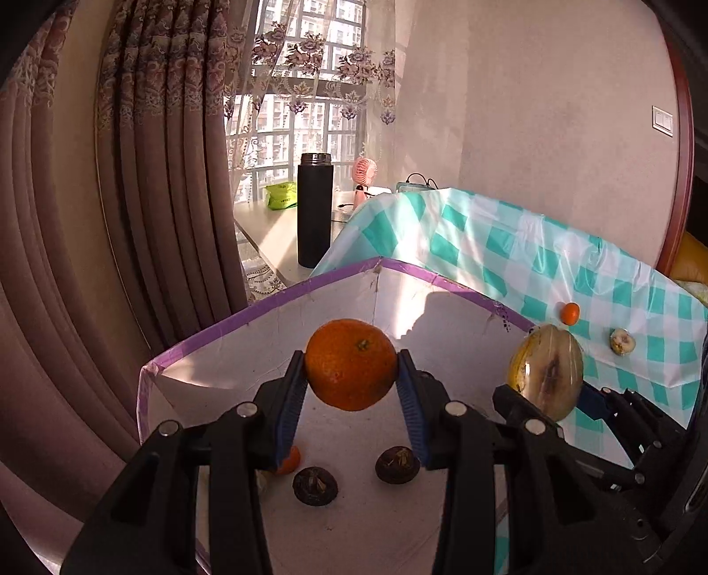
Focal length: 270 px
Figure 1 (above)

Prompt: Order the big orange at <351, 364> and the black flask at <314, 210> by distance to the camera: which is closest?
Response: The big orange.

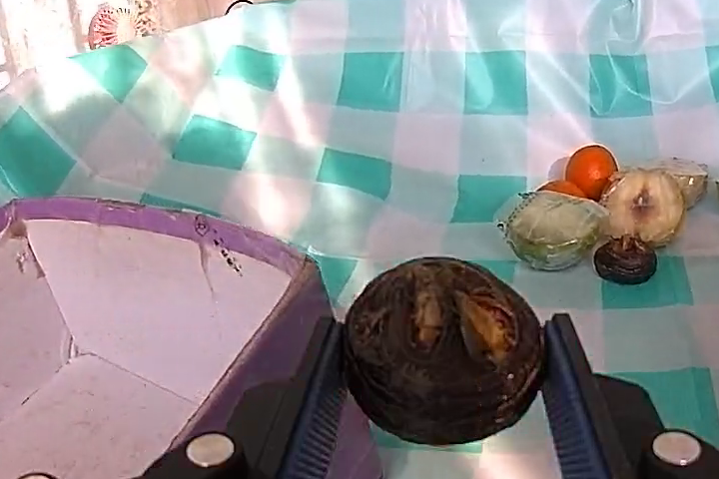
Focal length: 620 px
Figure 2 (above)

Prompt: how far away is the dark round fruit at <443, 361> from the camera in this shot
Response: 4.0 inches.

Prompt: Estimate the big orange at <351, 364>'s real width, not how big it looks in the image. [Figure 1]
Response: 1.5 inches.

